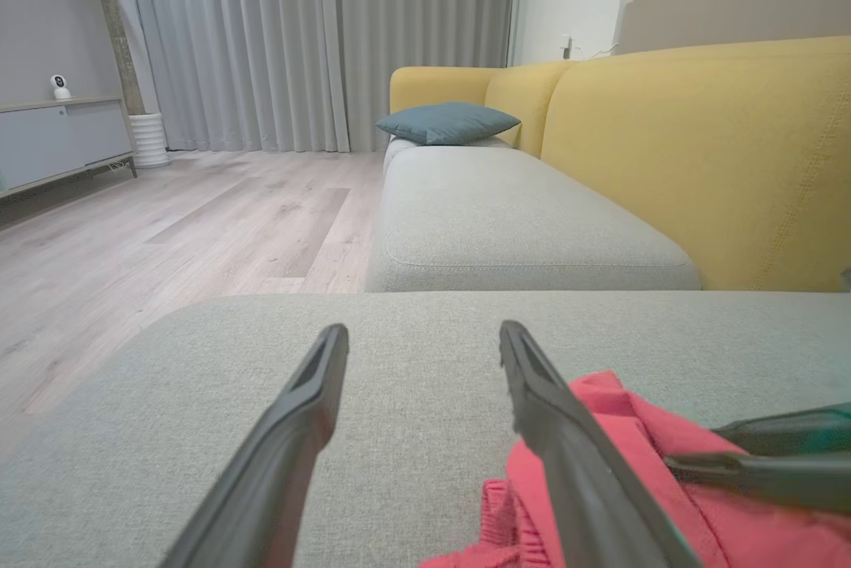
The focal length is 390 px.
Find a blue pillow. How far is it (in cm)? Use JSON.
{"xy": [455, 123], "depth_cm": 158.8}
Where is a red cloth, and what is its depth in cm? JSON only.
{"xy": [741, 531], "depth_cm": 14.4}
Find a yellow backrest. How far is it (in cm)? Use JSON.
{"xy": [748, 140], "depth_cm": 58.4}
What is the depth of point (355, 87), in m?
3.322
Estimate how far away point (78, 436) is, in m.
0.263
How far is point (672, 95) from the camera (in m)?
0.771
